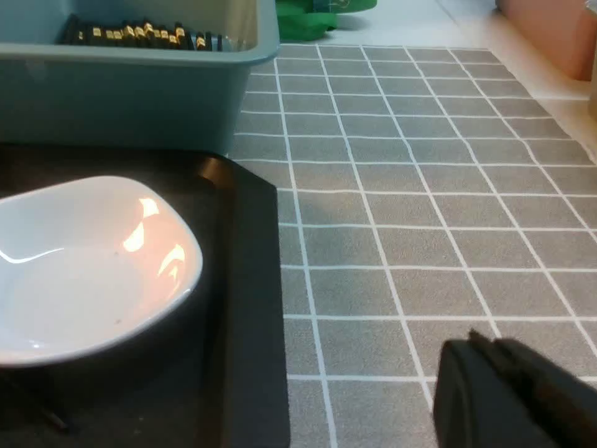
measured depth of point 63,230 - 32.2 centimetres
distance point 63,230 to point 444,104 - 36.8 centimetres
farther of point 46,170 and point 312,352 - point 46,170
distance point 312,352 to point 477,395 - 21.2 centimetres
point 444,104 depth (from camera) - 53.9 centimetres
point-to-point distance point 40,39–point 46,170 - 20.7 centimetres
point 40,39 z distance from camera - 53.1 centimetres
